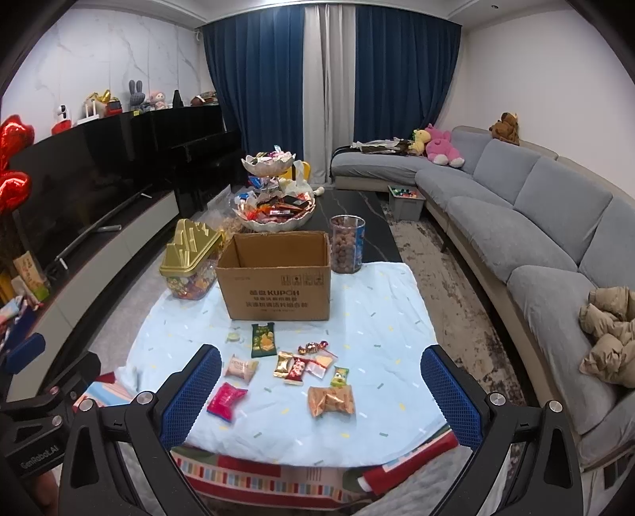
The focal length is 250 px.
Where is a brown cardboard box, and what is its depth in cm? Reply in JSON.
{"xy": [272, 276], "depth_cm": 46.6}
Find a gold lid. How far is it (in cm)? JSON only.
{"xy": [195, 241], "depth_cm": 59.2}
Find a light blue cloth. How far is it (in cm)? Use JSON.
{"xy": [378, 328], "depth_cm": 52.4}
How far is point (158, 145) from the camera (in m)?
1.47
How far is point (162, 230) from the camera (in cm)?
157.0
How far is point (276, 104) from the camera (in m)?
2.25
